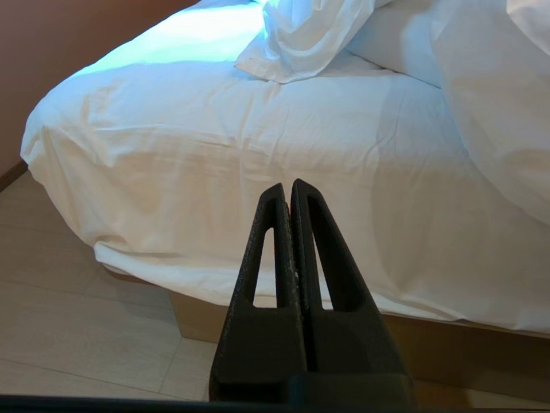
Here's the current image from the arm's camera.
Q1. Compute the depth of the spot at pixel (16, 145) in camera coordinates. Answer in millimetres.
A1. 1360 millimetres

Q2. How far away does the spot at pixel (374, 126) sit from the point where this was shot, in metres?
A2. 0.455 metres

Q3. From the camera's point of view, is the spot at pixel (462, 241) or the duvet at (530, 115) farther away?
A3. the spot at pixel (462, 241)

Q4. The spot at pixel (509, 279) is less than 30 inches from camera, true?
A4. yes

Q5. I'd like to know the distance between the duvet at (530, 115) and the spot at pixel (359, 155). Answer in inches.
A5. 8.1 inches

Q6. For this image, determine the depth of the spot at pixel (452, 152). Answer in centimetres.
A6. 43.4 centimetres

